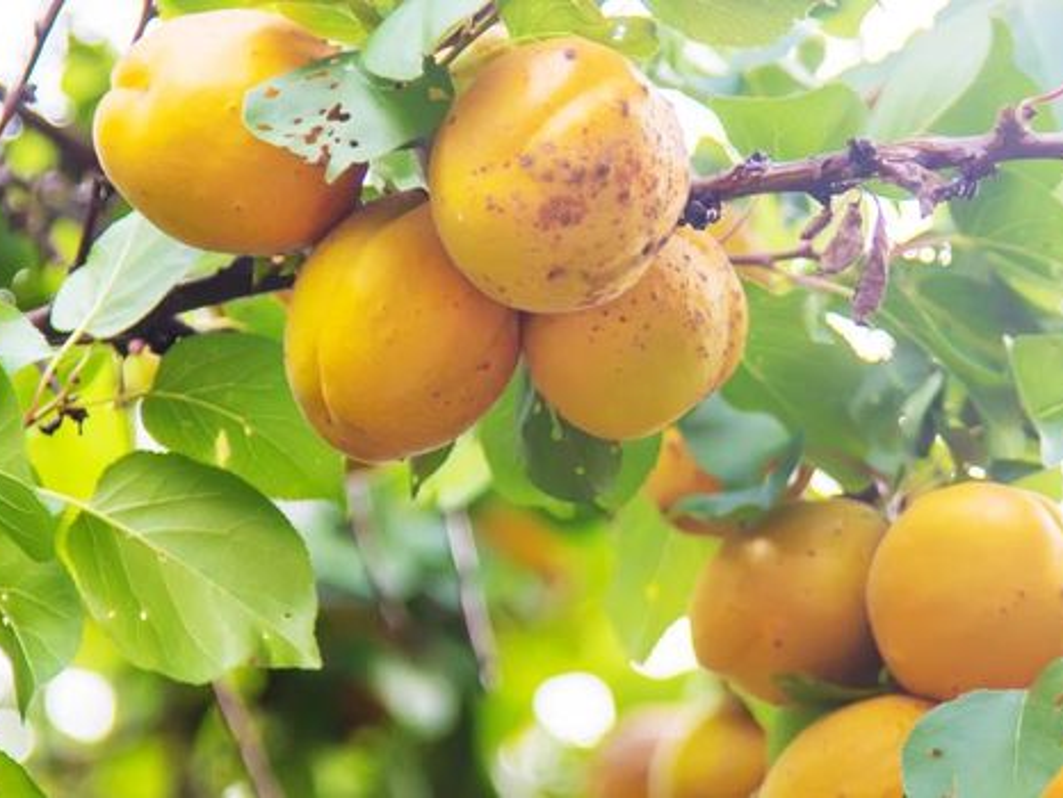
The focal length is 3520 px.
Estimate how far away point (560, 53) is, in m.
0.581
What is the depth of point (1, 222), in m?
0.824
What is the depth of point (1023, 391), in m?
0.712
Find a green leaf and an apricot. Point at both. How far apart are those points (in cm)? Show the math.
Green leaf: at (192, 568), depth: about 64.4 cm
Apricot: at (557, 174), depth: about 57.0 cm
Difference in the image plane: about 9.8 cm
Depth difference = 64.4 - 57.0 = 7.4 cm
Total distance = sqrt(difference in the image plane^2 + depth difference^2) = sqrt(9.8^2 + 7.4^2) = 12.3 cm
